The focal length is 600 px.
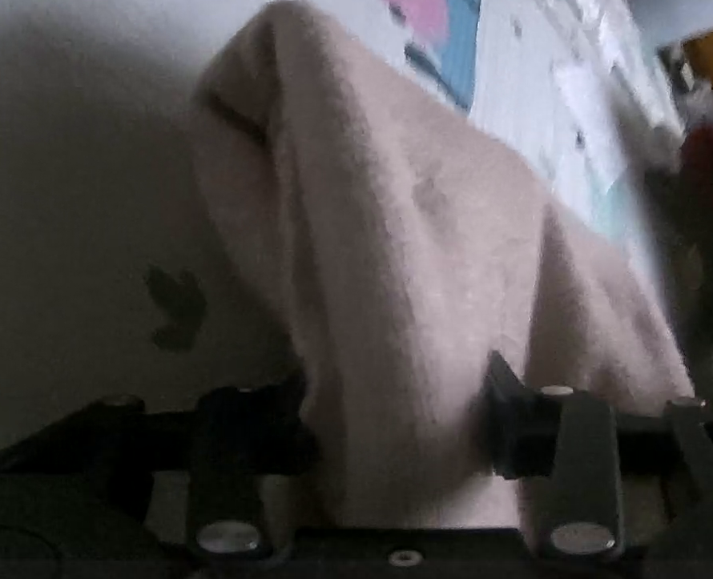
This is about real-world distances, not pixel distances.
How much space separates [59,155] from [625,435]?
152 millimetres

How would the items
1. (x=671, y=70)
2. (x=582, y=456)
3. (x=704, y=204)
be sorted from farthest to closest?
(x=671, y=70), (x=704, y=204), (x=582, y=456)

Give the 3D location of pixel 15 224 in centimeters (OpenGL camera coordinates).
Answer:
(-8.8, 1.4, -13.5)

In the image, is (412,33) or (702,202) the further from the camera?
(702,202)

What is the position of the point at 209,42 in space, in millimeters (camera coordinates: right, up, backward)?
(-55, 89, -201)

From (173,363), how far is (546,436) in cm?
10.6

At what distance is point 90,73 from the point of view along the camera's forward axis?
16.0 centimetres

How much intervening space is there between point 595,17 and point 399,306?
2.830 ft

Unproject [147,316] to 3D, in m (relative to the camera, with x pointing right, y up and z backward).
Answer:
(-0.058, -0.008, -0.159)

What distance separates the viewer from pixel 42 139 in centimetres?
14.5

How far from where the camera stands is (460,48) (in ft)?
1.192

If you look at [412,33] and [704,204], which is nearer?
[412,33]

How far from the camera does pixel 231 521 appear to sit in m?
0.068

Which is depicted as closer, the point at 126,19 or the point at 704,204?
the point at 126,19

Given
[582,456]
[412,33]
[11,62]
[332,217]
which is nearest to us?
[582,456]

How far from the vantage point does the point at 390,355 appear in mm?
109

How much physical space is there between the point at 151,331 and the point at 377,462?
0.082 m

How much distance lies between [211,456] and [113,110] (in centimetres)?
12.4

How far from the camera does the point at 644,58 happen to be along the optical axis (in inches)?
41.99

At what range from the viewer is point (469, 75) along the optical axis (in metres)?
0.363

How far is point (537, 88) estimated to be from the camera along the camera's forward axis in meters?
0.462

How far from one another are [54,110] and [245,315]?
0.279 feet

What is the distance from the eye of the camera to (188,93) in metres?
0.188
